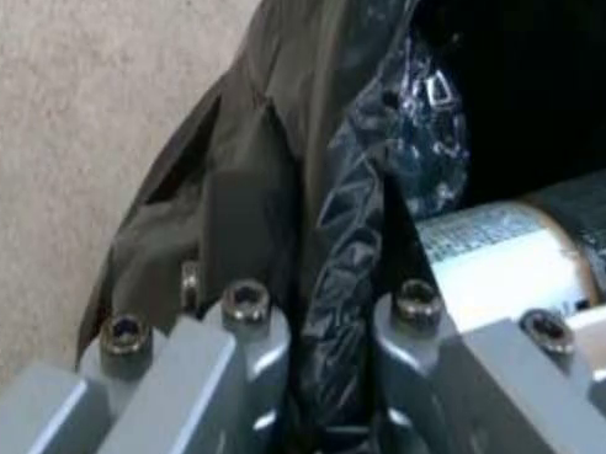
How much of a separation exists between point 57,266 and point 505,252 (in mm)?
348

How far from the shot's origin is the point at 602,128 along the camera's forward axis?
0.215 m

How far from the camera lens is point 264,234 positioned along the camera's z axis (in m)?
0.106

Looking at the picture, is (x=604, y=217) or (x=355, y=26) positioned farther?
(x=604, y=217)

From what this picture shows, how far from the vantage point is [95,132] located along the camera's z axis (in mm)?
468

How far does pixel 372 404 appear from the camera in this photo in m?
0.101

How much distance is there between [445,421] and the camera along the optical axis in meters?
0.091

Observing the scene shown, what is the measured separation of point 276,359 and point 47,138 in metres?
0.398

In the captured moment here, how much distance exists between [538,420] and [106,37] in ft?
1.596

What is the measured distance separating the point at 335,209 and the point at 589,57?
0.138 m

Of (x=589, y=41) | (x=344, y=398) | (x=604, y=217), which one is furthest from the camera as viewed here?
(x=589, y=41)

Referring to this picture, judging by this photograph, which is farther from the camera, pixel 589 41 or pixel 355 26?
pixel 589 41

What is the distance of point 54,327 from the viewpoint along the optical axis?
0.409 metres

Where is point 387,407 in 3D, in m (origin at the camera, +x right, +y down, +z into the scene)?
(0.013, 0.021, 0.098)

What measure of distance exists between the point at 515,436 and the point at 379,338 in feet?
0.078

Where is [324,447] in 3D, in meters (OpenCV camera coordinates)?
(0.003, 0.026, 0.099)

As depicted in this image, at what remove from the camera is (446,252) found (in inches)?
6.08

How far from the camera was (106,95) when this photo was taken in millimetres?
483

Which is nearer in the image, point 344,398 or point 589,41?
point 344,398

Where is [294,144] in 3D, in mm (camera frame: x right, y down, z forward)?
(-2, -12, 113)

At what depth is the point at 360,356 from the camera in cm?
9.9

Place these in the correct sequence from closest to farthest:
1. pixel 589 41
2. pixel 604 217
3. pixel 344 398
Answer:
1. pixel 344 398
2. pixel 604 217
3. pixel 589 41

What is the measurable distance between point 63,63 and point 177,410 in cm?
44.1
